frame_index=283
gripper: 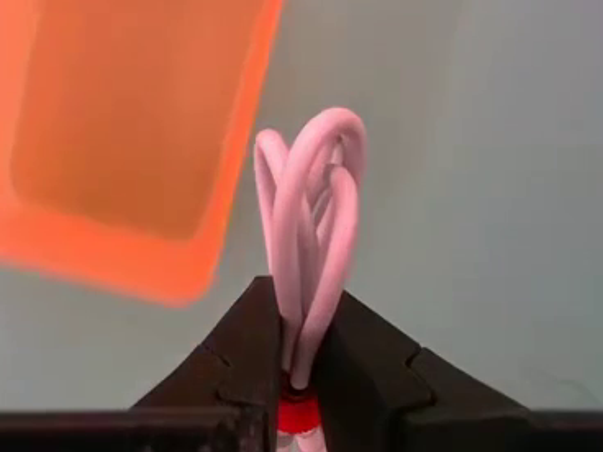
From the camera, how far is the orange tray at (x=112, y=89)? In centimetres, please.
about 26.8 cm
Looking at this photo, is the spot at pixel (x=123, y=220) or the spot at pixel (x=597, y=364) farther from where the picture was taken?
the spot at pixel (x=597, y=364)
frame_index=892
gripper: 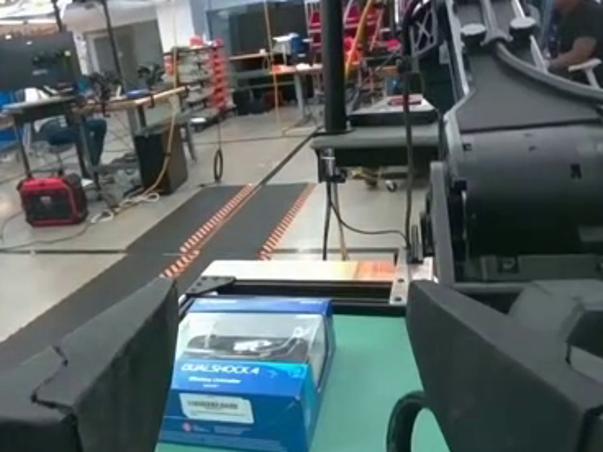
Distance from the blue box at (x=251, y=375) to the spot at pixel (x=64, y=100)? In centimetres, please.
about 426.4 cm
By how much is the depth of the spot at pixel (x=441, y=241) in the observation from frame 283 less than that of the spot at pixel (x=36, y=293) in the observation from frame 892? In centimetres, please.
255.2 cm
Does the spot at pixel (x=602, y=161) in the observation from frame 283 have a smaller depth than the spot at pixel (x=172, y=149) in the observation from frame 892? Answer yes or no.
yes
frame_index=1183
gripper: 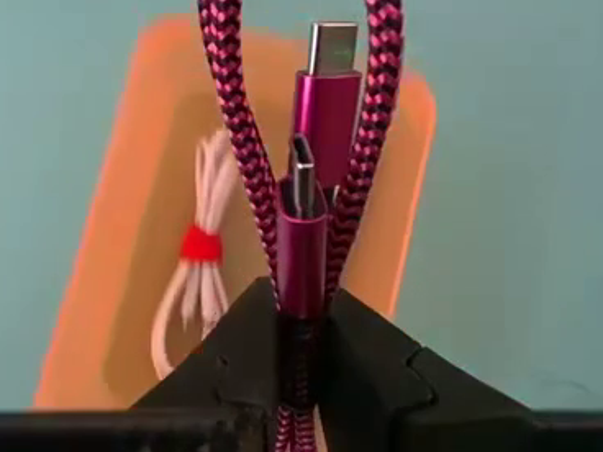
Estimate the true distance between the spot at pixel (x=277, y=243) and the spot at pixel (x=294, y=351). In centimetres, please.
about 1.8 cm
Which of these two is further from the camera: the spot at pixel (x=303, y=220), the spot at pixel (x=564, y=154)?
the spot at pixel (x=564, y=154)
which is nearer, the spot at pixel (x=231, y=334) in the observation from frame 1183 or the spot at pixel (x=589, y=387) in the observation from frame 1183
the spot at pixel (x=231, y=334) in the observation from frame 1183
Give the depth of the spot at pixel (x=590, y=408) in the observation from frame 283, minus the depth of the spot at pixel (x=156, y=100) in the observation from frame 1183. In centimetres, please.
4.9 cm
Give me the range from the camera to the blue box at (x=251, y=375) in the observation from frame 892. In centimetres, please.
about 51.2 cm
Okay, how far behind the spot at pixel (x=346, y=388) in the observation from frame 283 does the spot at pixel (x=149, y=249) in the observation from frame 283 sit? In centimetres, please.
about 21.2 cm
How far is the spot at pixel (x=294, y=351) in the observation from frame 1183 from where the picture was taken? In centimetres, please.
about 8.6 cm
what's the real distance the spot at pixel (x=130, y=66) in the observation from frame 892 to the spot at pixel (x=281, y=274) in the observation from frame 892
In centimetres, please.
about 483.6 cm
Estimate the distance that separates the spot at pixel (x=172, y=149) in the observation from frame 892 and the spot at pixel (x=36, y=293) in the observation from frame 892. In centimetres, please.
about 187.3 cm
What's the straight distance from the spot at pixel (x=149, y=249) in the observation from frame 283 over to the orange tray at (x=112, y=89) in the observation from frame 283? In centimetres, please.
about 8.9 cm
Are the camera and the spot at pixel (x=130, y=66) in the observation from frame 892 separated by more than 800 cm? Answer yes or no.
no
